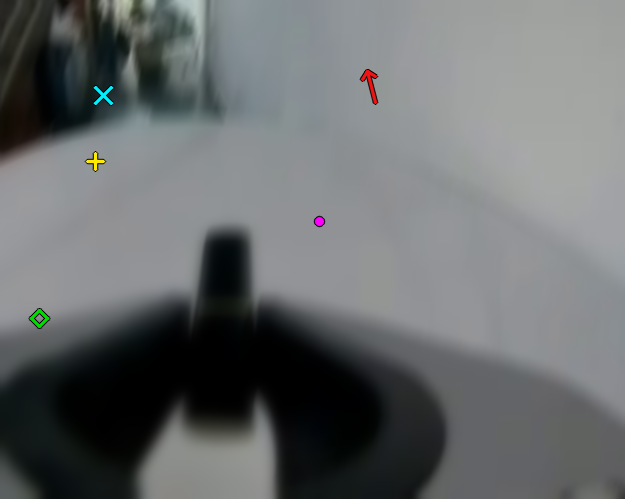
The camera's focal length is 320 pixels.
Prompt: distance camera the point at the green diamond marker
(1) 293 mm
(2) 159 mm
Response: 2

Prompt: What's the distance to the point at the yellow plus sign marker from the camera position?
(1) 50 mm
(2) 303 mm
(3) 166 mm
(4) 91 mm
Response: 2

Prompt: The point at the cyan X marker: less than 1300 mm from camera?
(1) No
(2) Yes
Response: 1

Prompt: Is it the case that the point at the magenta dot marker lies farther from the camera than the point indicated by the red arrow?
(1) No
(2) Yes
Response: 1

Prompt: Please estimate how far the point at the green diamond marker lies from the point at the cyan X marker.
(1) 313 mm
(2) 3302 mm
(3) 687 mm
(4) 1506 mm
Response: 2

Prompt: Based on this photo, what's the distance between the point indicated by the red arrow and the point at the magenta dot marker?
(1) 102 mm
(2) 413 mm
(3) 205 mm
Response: 2

